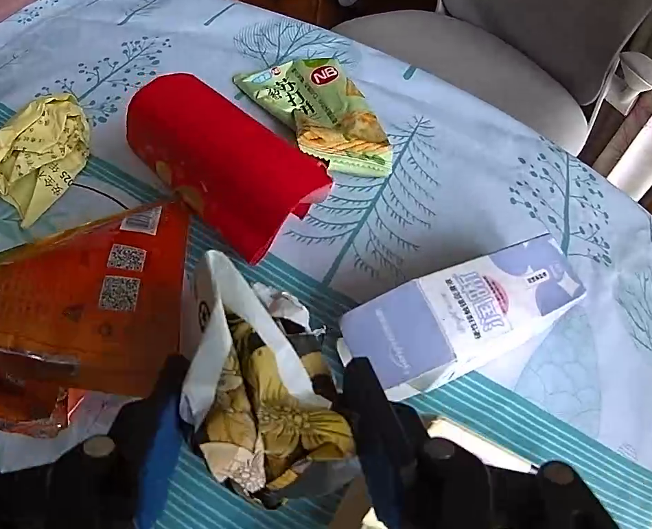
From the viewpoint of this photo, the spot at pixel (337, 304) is 7 in away.
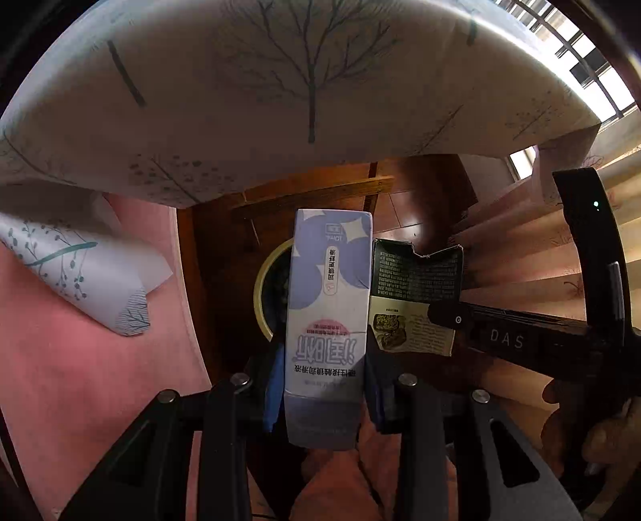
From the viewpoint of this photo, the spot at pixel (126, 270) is 7 in away.
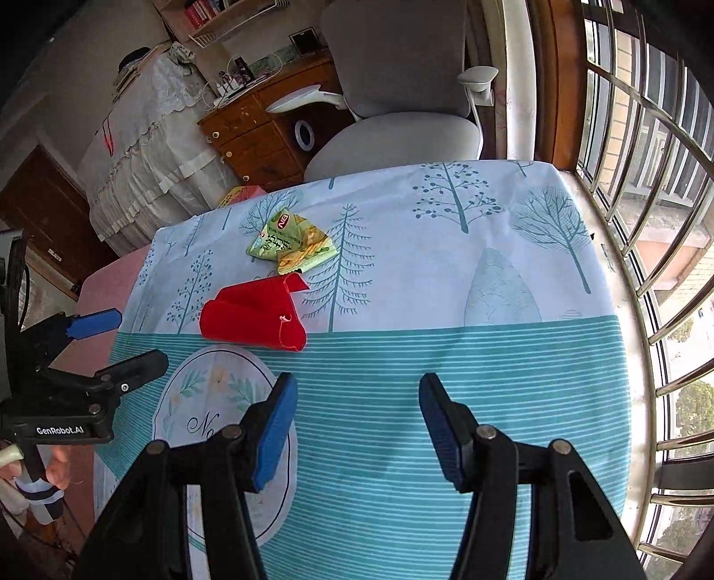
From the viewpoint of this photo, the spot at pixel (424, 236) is 9 in away.
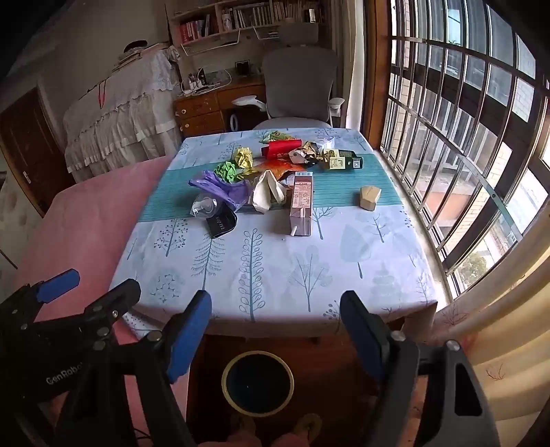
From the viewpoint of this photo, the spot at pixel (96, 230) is 27 in away.
